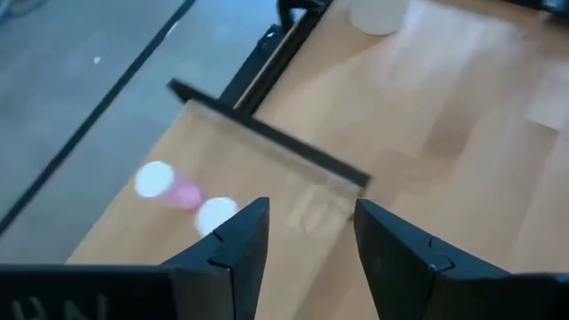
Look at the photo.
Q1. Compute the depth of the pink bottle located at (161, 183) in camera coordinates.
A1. I'd say 20.3 centimeters.

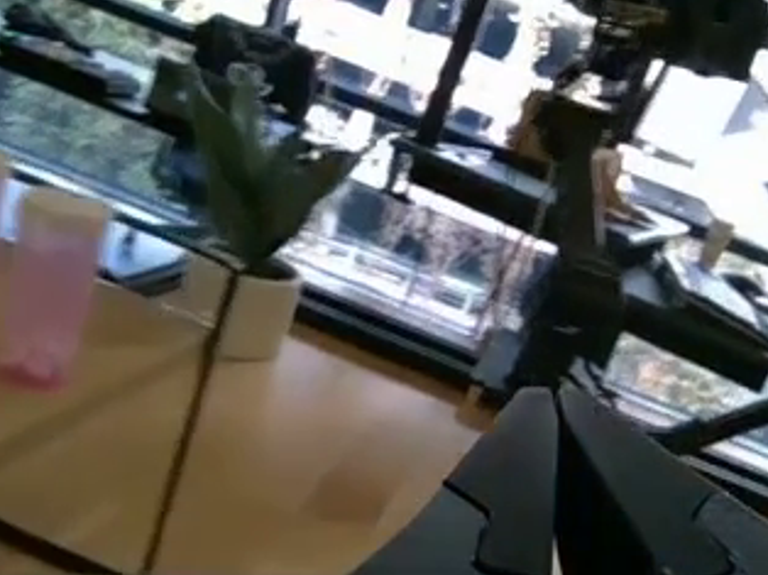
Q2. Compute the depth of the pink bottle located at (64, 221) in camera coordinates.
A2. I'd say 24.9 centimeters.

